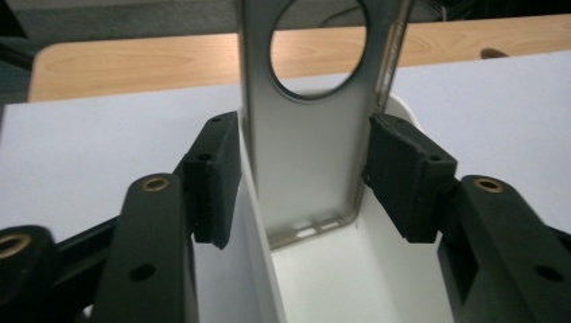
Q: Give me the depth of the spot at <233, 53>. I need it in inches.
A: 12.8 in
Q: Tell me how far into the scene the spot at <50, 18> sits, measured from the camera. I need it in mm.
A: 1148 mm
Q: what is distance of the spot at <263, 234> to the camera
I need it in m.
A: 0.114 m
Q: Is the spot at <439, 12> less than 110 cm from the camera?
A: no
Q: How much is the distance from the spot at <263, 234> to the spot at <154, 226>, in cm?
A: 5.6 cm
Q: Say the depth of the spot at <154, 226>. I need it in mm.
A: 64 mm
